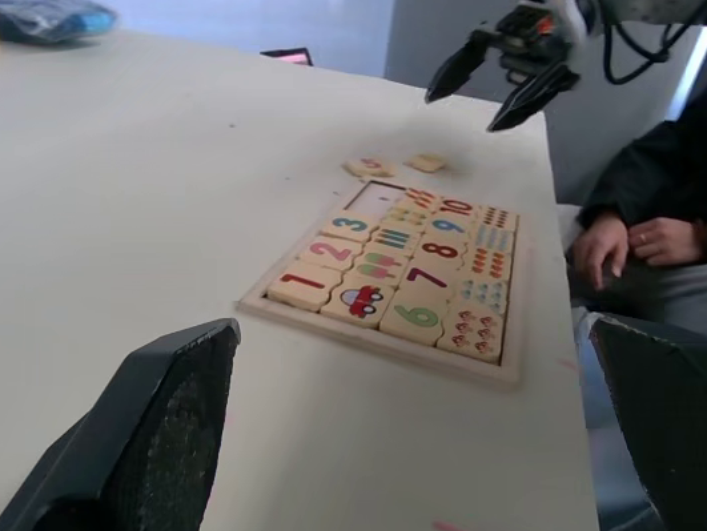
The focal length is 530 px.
Depth estimate for the surface at (466, 188), please. -> roughly 427 millimetres
dist the surface at (369, 411) to the surface at (645, 469)? -> roughly 126 millimetres
Guess how far the surface at (369, 411) is from the lens. -> roughly 197 millimetres
Find the depth of the surface at (625, 348). -> roughly 90 millimetres
Where along the depth axis is the surface at (622, 407), counting from the camera? -> roughly 89 millimetres
Checking: how far is the surface at (622, 407) from the surface at (537, 410)? -> roughly 130 millimetres
how much further is the surface at (537, 410) than the surface at (679, 505) from the cam -> roughly 138 millimetres
